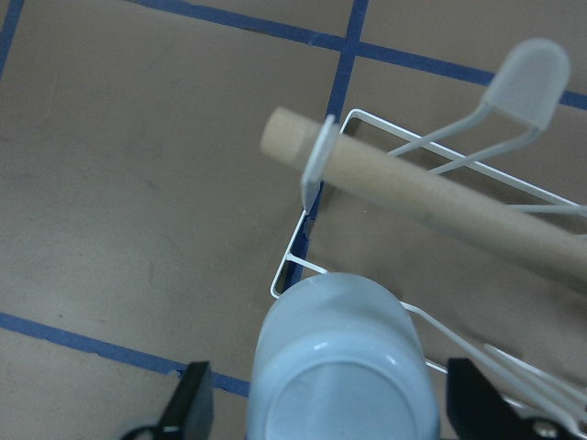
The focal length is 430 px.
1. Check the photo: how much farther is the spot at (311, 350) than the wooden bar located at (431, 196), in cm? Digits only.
2.4
